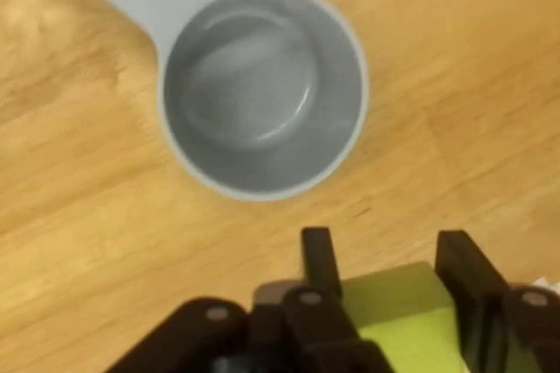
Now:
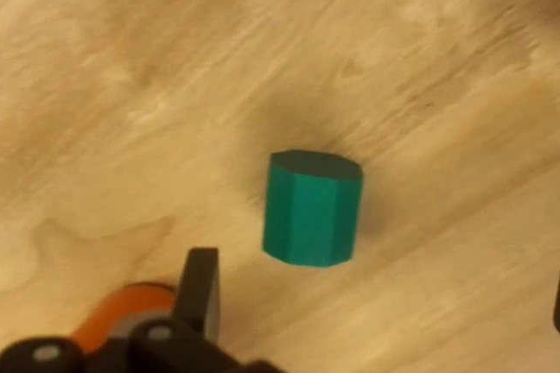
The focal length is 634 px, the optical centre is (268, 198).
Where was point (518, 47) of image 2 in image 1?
[108, 67]
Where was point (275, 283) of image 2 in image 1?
out of view
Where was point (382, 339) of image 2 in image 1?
out of view
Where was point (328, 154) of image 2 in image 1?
out of view
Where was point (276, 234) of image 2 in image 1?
out of view
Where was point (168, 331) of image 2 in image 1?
on the gripper
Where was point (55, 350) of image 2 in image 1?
on the gripper
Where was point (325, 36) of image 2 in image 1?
out of view
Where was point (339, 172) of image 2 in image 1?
out of view
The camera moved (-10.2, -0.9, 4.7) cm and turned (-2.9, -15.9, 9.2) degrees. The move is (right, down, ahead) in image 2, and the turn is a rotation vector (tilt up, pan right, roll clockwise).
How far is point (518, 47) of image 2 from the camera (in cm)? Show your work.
In image 1: (108, 67)
Lens distortion: small
With the camera's turn undone = (108, 67) rotated by (2.9, 15.9, -9.2) degrees = (265, 51)
Parallax in x = 265 - 518 = -253 px
Pixels from centre = 265 - 268 = -3 px
Depth = (focal length * move right - pixels from centre * move ahead) / parallax = (634 * (-10.2) - (-3) * 4.7) / (-253) = (-6466.8 - (-14.1)) / (-253) = -6452.7 / (-253) = 25.5 cm
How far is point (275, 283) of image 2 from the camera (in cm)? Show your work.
In image 1: out of view, so can't triangulate
Estimated depth ~ 29.4 cm
